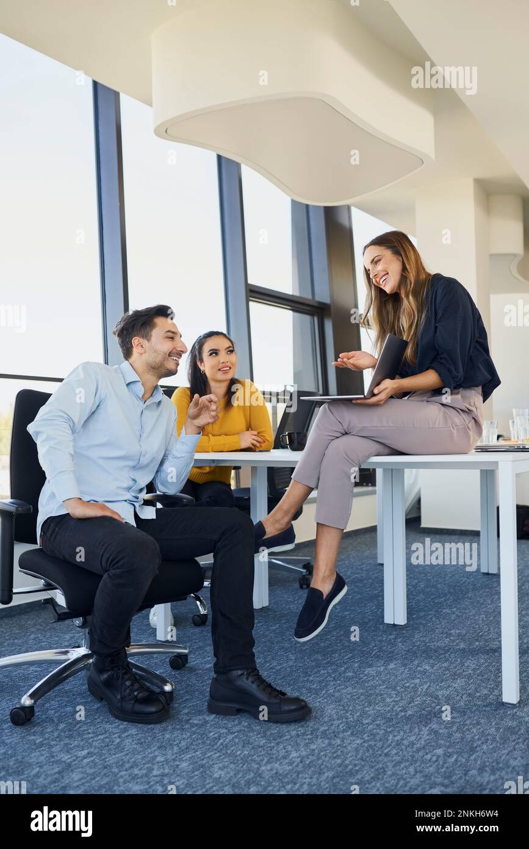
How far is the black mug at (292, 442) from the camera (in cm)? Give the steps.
Endpoints: (280, 441), (306, 441)
Physical size ≈ 11.7 cm
Size in pixels = 306 - 280 = 26 px
Focal length ≈ 690 px
Depth = focal length · physical size / size in pixels = 690 · 11.7 / 26 = 310.5 cm
